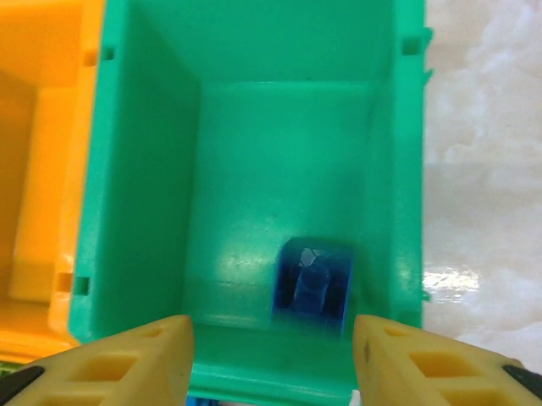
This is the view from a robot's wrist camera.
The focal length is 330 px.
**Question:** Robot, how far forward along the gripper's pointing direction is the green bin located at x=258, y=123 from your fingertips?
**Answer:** The green bin located at x=258, y=123 is 12.9 cm ahead.

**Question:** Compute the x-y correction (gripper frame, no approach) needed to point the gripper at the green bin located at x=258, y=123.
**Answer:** Move the gripper 0.7 cm left and 3.1 cm up.

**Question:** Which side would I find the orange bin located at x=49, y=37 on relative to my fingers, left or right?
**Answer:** It's left for the orange bin located at x=49, y=37.

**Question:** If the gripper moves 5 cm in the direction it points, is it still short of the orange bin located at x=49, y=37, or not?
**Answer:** Yes

